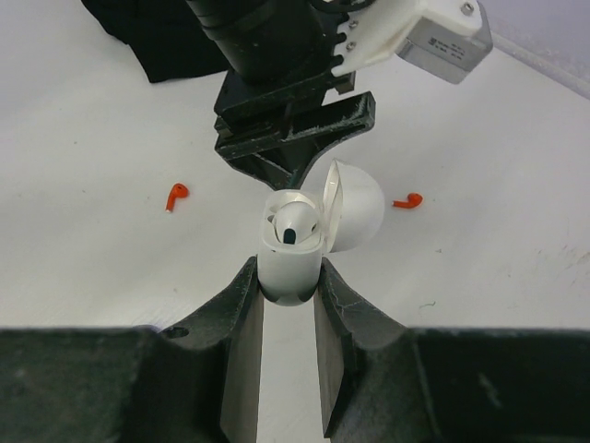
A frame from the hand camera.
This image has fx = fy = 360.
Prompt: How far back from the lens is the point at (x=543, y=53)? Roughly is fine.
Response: The point at (x=543, y=53) is at a depth of 487 millimetres.

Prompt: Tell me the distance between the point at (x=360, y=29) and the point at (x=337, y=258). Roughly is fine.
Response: The distance separating the point at (x=360, y=29) and the point at (x=337, y=258) is roughly 213 millimetres.

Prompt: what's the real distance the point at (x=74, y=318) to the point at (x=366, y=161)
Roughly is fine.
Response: As the crow flies, the point at (x=74, y=318) to the point at (x=366, y=161) is 327 millimetres.

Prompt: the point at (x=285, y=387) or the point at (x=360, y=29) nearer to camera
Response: Checking the point at (x=285, y=387) against the point at (x=360, y=29), the one with less depth is the point at (x=360, y=29).

